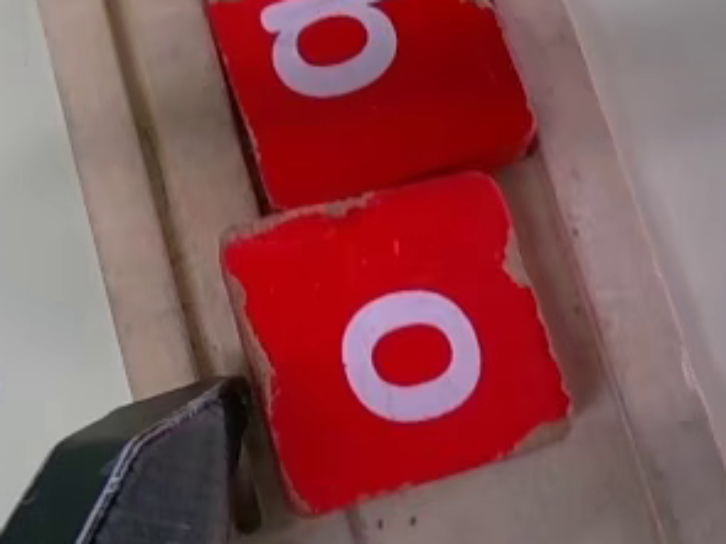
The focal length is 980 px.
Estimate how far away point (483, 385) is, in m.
0.10
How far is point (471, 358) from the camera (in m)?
0.10
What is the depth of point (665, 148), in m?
0.12
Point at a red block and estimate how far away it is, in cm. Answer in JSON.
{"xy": [387, 308], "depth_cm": 10.0}
